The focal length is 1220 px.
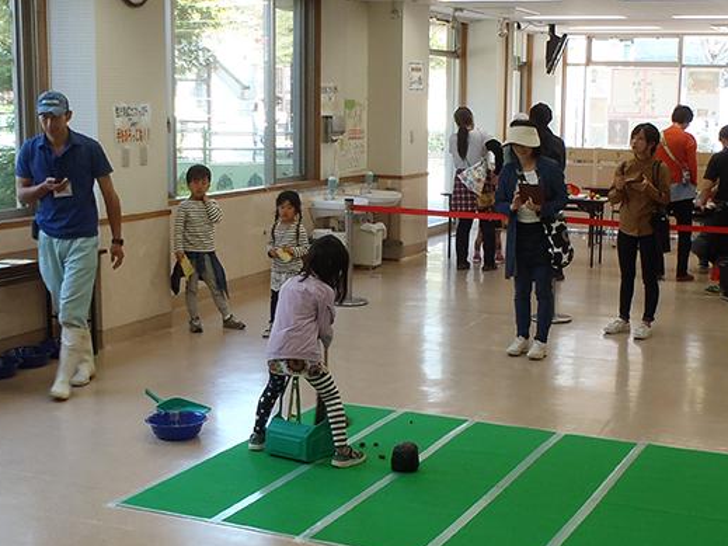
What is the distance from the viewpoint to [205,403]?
7.20 m

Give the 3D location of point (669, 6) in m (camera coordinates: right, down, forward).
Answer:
(3.39, -2.95, 13.50)

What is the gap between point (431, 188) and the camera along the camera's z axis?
1704 cm

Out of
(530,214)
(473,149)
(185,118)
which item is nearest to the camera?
(530,214)

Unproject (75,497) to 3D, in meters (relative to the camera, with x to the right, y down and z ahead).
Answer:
(-1.31, 1.02, 5.57)

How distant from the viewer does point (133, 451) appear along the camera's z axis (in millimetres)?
6290

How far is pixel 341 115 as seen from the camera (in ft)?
43.1

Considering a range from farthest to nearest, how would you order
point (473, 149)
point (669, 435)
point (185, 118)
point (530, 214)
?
point (473, 149)
point (185, 118)
point (530, 214)
point (669, 435)

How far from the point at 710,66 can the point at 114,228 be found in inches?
549

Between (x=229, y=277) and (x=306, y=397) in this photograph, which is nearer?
(x=306, y=397)

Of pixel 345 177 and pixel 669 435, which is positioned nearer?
pixel 669 435

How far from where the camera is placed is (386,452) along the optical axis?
622 cm

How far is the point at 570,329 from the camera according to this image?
9.56m

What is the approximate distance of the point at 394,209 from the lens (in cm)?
1204

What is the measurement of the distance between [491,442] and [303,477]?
1.12 metres

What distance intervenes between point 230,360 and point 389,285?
3547 millimetres

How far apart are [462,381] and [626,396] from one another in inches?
41.5

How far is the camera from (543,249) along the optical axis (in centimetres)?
826

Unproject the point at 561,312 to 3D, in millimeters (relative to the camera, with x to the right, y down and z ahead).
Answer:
(1693, 336, 10345)

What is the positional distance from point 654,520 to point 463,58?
12.9 m

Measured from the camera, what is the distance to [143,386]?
25.1 ft

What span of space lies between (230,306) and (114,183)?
1702mm

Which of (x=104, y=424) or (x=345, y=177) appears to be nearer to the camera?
(x=104, y=424)
